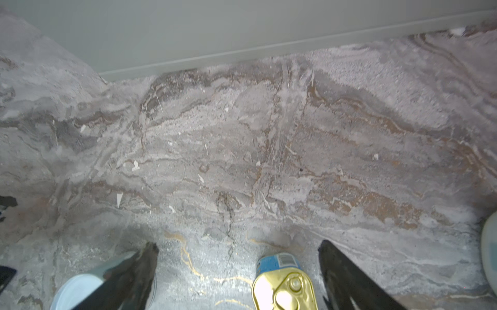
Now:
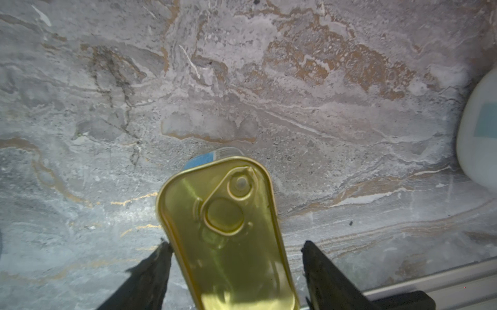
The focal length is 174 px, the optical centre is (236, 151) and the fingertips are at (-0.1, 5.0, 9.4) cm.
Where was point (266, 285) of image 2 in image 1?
out of view
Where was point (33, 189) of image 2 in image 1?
[177, 263]
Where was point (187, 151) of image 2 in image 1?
[260, 251]
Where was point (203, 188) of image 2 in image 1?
[274, 284]
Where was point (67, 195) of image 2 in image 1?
[192, 269]
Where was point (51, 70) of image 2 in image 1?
[199, 202]
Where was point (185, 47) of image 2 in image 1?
[262, 192]
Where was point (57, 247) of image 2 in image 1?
[180, 304]
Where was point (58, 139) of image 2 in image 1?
[195, 236]
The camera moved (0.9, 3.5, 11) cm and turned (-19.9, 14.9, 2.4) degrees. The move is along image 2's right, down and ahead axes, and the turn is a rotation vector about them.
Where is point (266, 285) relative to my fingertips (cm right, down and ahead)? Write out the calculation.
Match in image 1: out of view, so can't triangulate
Estimated depth ≈ 9.3 cm
Right of the camera ≈ 1.6 cm
Down from the camera ≈ 6.7 cm
From the fingertips = (right, down, depth) - fingertips = (1.6, 6.7, 9.3) - (-0.1, 5.0, 9.4) = (1.7, 1.7, -0.1) cm
Would closing now pinch that exact spot? maybe
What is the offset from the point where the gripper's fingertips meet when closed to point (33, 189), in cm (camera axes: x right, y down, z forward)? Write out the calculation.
Match in image 1: (177, 263)
Lens distortion: small
Without the rotation = (177, 263) rotated by (19.9, -14.9, -2.4) degrees = (138, 201)
Shift in x = 138 - 33 = 105 px
Pixels from centre = 138 - 236 = -98 px
Depth = (focal length · move right - pixels from centre · move ahead) / shift = (174 · 0.9 - (-98) · 11) / 105 = (156.6 - (-1078)) / 105 = 1234.6 / 105 = 11.8 cm
Right of the camera ≈ -13.8 cm
Down from the camera ≈ 2.4 cm
From the fingertips = (right, down, depth) - fingertips = (-13.8, 2.4, 11.8) - (-0.1, 5.0, 9.4) = (-13.7, -2.6, 2.4) cm
Would closing now pinch that exact spot? no
